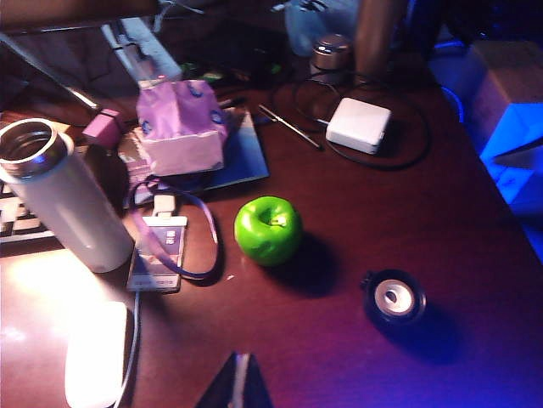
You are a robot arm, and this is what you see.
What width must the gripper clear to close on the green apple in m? The breadth of the green apple is about 0.081 m.
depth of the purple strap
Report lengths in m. Seen from the camera, the purple strap lies at a depth of 0.492 m.
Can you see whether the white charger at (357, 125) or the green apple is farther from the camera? Between the white charger at (357, 125) and the green apple, the one lying at greater depth is the white charger.
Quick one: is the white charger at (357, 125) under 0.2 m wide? yep
